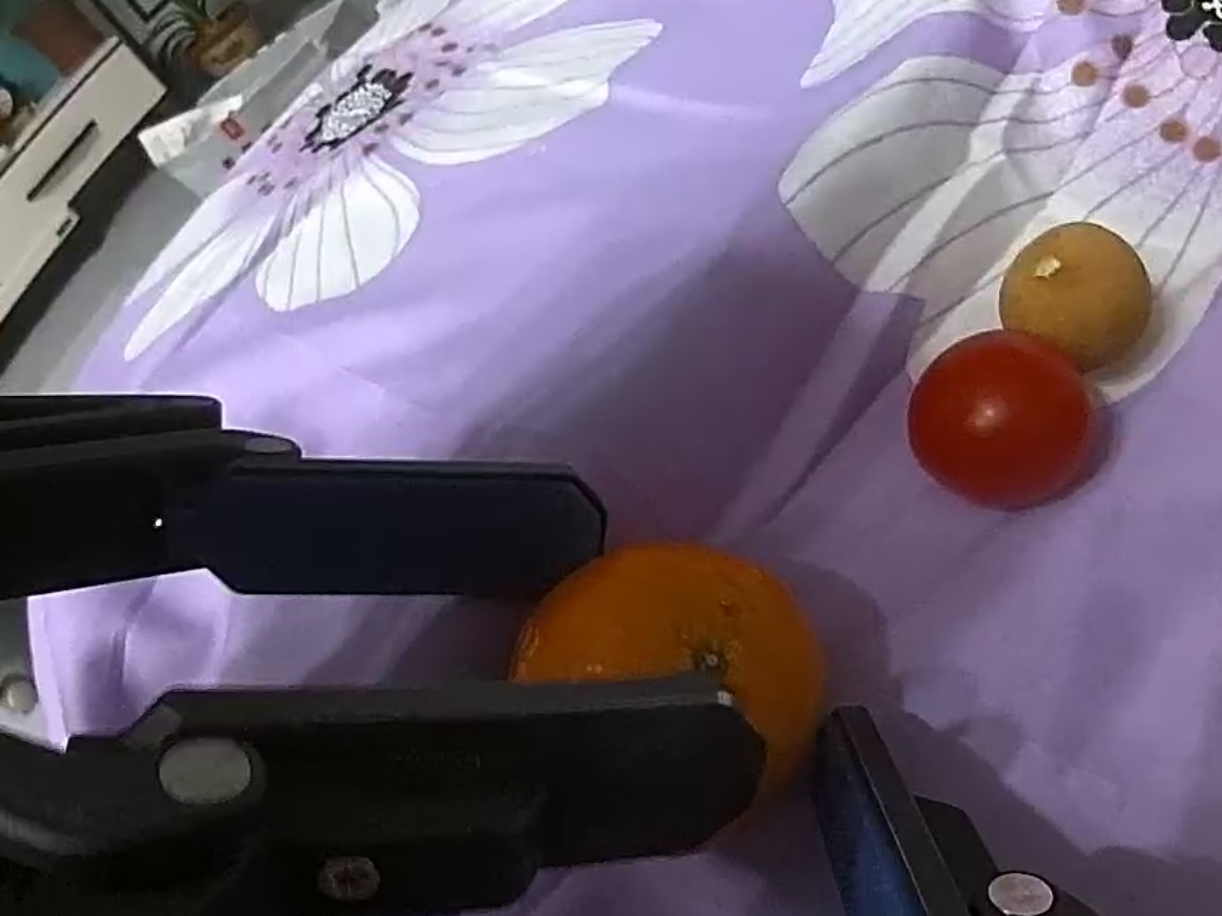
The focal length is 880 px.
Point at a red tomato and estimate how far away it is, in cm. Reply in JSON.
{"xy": [999, 415], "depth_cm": 12.4}
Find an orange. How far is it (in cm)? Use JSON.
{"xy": [666, 608], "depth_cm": 11.0}
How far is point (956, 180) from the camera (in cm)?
15.8
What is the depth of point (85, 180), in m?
1.631
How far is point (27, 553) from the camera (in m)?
0.097
